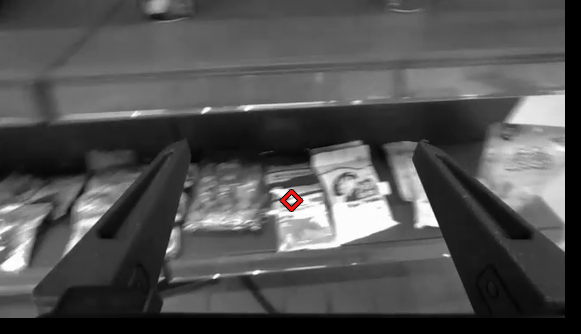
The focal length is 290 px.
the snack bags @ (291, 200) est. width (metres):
0.109
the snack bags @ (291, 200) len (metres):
0.162
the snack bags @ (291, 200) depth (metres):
0.637
